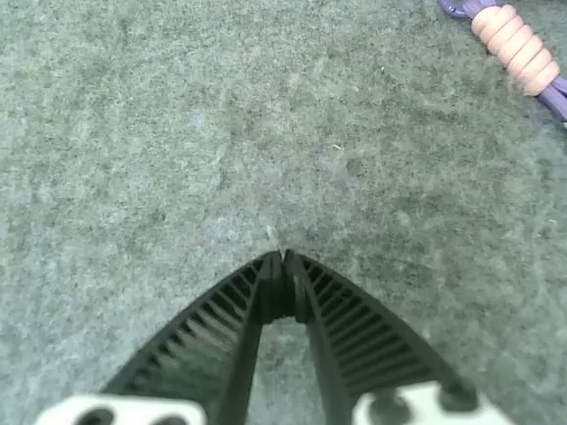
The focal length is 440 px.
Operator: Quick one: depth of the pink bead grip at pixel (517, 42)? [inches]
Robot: 6.8 in
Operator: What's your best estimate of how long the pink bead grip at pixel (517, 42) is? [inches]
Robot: 1.6 in
